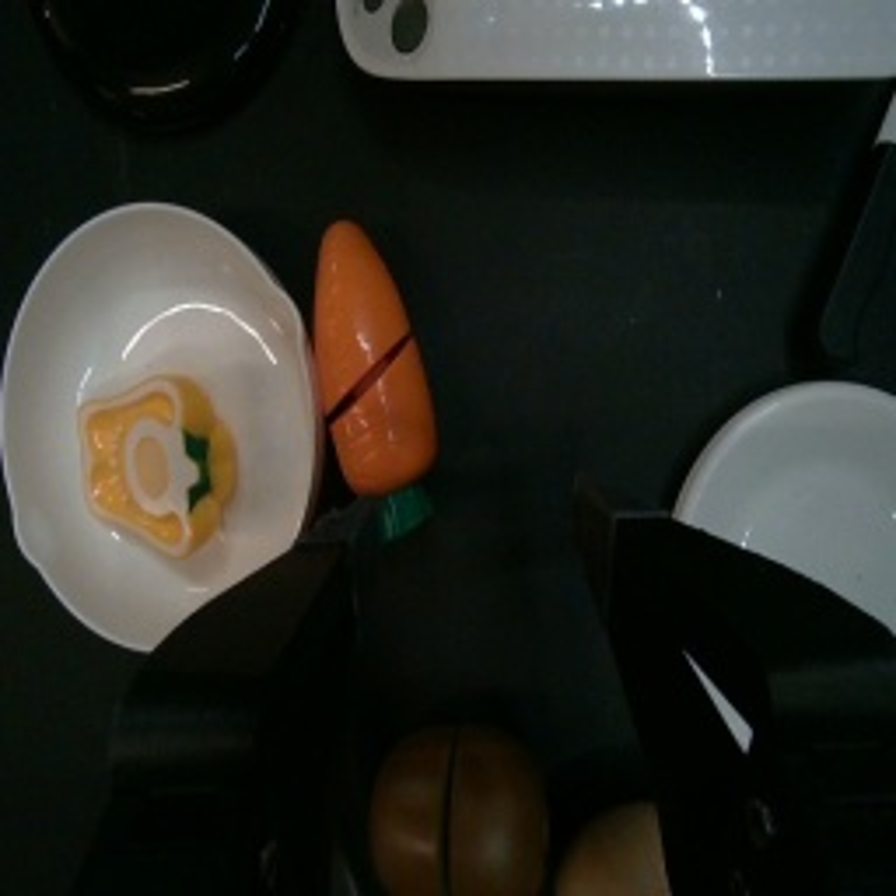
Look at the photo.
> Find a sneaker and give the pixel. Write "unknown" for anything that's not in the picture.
unknown
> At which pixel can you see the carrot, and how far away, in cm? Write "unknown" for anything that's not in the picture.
372,358, 18 cm
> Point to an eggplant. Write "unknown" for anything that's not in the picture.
unknown
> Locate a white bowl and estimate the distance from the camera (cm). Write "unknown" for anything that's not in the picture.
71,351, 20 cm
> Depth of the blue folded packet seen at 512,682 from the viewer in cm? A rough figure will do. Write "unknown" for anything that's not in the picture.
unknown
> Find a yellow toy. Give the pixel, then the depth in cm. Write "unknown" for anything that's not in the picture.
155,470, 19 cm
